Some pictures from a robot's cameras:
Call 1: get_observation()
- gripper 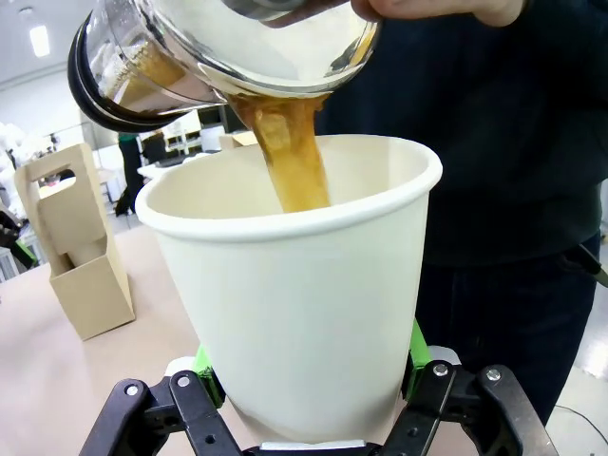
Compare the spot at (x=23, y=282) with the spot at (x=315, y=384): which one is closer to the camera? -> spot at (x=315, y=384)
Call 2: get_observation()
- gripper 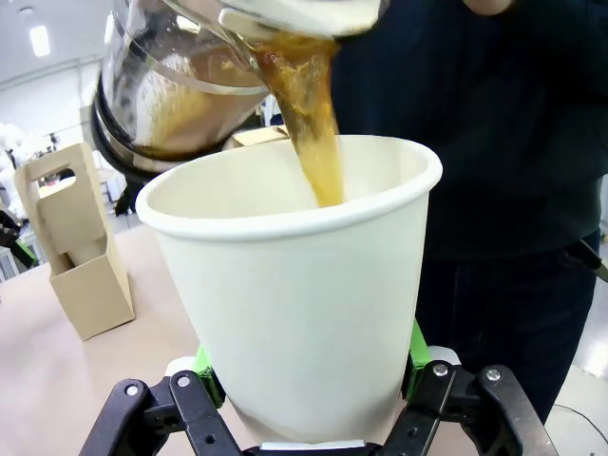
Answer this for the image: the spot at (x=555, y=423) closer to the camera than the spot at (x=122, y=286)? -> no
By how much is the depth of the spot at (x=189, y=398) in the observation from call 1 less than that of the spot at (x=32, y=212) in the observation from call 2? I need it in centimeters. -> 25.2
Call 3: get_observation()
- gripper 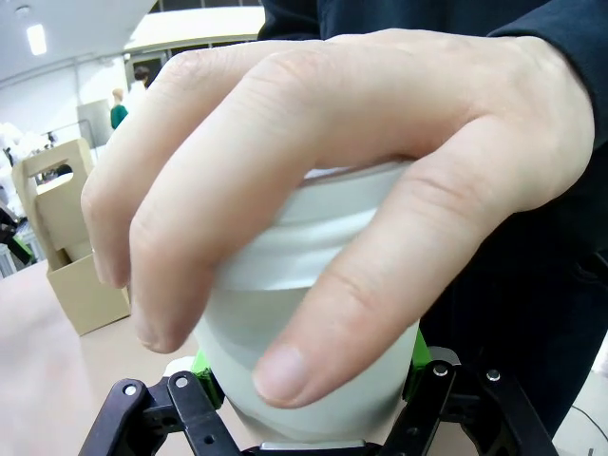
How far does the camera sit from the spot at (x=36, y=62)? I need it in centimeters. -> 378.3
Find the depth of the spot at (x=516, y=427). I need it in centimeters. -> 6.9
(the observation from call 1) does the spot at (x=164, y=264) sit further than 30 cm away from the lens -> yes
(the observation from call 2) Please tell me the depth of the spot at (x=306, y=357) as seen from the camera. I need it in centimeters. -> 7.7
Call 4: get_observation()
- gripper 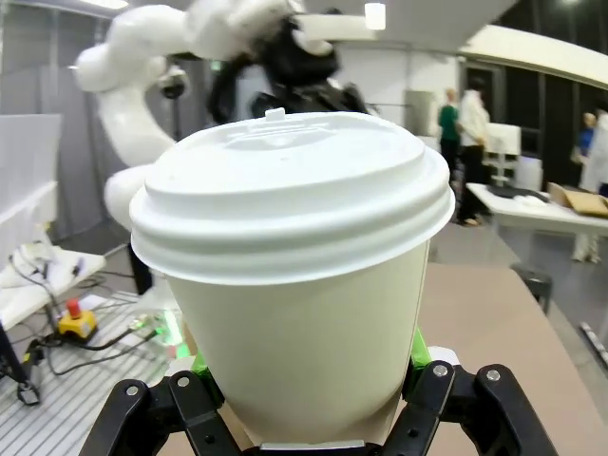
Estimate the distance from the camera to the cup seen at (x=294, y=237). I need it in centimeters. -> 6.2
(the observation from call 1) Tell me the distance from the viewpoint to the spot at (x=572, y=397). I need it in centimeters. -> 92.2
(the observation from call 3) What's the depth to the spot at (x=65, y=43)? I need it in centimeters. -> 355.2
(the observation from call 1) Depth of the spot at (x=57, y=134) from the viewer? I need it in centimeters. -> 464.4
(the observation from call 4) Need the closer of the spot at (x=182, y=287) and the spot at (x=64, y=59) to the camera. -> spot at (x=182, y=287)
